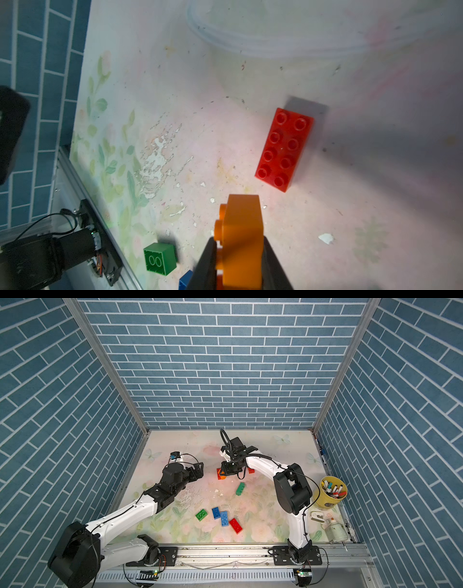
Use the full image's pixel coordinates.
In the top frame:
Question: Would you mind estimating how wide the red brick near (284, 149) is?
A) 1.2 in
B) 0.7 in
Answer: A

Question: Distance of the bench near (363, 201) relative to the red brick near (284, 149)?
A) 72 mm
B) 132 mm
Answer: A

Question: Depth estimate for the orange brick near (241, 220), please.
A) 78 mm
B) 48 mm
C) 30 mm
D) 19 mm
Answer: A

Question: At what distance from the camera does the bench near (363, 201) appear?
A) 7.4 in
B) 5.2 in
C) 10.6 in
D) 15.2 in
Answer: B

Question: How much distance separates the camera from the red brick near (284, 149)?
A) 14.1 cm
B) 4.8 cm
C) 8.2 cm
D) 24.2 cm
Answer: A

